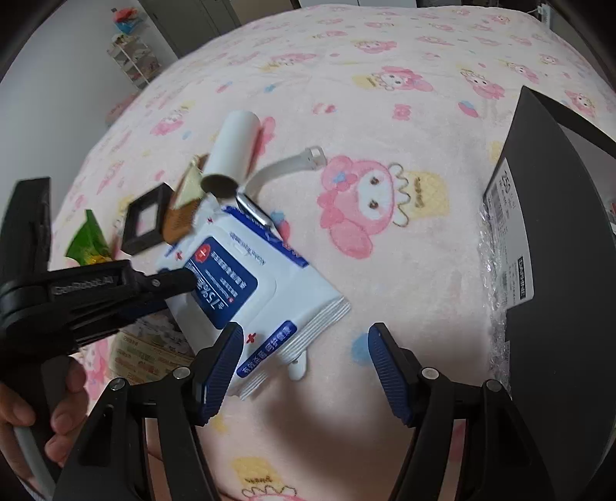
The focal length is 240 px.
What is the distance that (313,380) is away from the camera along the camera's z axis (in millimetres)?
132

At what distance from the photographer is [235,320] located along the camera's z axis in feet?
0.47

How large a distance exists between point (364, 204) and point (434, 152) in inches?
3.29

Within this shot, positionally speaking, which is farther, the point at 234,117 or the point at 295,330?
the point at 234,117

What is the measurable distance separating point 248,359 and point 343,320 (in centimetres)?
6.2

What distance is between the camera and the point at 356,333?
5.27 inches

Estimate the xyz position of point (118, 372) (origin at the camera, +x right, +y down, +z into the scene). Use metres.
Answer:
(-0.176, 0.103, 0.156)

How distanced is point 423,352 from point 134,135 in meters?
0.61

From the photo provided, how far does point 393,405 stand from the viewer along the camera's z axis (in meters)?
0.07

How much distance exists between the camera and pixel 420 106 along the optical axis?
185 millimetres

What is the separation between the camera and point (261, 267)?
151mm

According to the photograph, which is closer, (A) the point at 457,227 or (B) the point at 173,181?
(A) the point at 457,227

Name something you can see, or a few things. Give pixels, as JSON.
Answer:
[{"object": "black box", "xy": [558, 215]}]

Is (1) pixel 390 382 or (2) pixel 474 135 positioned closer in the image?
(1) pixel 390 382

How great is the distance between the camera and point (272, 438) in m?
0.13

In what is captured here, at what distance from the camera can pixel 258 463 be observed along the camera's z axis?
121 millimetres

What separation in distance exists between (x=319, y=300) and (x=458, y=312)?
8.7 cm

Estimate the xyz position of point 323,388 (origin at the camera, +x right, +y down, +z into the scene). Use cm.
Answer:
(1.1, 7.4, 12.8)
